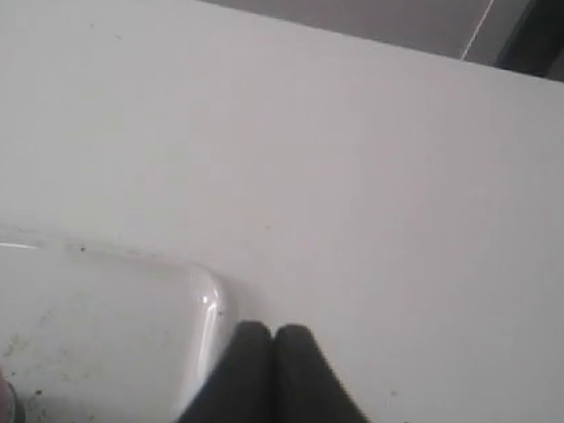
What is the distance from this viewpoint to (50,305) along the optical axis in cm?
41.8

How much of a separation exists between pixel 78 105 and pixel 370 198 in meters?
0.242

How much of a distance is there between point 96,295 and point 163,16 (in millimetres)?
295

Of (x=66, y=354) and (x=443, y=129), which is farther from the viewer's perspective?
(x=443, y=129)

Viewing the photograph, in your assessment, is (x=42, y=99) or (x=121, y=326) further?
(x=42, y=99)

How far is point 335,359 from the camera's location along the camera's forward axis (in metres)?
0.426

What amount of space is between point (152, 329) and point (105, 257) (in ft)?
0.202

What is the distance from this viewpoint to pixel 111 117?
52.3cm

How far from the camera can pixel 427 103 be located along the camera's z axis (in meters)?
0.587

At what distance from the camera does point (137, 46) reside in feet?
1.895

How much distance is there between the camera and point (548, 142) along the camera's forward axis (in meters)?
0.578

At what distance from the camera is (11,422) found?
33.8 cm

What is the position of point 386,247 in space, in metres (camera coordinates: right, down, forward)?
(0.076, 0.026, 0.485)

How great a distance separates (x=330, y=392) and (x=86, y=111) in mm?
471

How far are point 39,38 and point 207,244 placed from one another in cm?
25.2

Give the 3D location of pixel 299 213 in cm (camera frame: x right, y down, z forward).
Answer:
(1.3, 0.1, 49.2)

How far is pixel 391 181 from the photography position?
0.524m

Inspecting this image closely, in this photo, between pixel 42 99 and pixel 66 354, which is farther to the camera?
pixel 42 99

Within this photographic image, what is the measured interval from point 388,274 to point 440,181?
10.5cm

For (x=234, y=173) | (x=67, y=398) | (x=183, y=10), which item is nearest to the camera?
(x=67, y=398)

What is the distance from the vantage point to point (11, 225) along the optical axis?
44.8 centimetres

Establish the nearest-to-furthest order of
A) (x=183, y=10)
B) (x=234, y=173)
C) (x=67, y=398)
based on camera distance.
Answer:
(x=67, y=398)
(x=234, y=173)
(x=183, y=10)

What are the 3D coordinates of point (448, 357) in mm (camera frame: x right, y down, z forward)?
(109, 95, 438)
